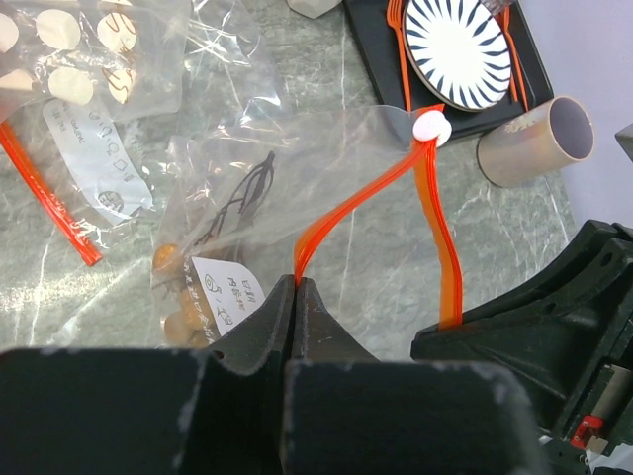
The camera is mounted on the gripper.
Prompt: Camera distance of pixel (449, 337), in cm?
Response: Around 21.5 cm.

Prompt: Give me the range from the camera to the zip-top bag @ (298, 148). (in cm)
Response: Its depth is about 44.6 cm.

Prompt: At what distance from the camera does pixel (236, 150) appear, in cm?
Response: Maybe 41.8 cm.

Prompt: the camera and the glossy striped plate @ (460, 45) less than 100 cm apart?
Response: Yes

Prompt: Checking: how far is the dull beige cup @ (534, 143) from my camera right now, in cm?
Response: The depth is 47.8 cm.

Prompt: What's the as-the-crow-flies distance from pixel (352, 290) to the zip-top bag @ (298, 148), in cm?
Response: The distance is about 17.4 cm.

